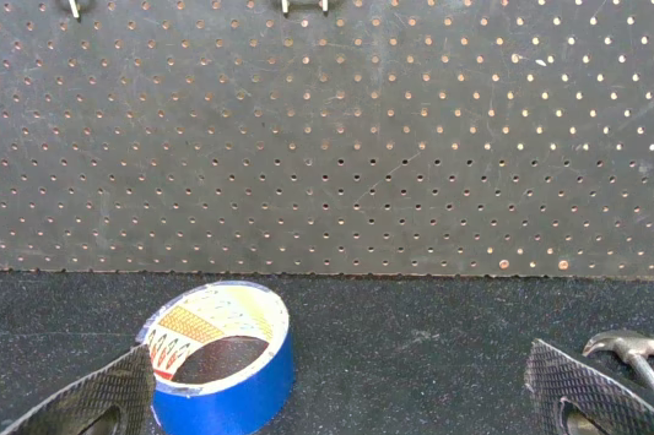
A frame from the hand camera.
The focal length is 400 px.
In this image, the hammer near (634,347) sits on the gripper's right.
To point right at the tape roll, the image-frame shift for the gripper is down.
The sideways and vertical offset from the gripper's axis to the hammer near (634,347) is 0.198 m right and 0.128 m down.
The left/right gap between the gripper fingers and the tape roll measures 0.067 m left.
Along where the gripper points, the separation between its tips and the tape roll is 0.067 m.
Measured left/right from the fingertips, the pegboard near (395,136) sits 0.038 m right.
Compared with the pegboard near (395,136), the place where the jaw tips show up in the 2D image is lower.
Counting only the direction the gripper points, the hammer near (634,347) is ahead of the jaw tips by 0.129 m.
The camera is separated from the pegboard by 0.313 m.
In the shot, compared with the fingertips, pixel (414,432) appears lower.
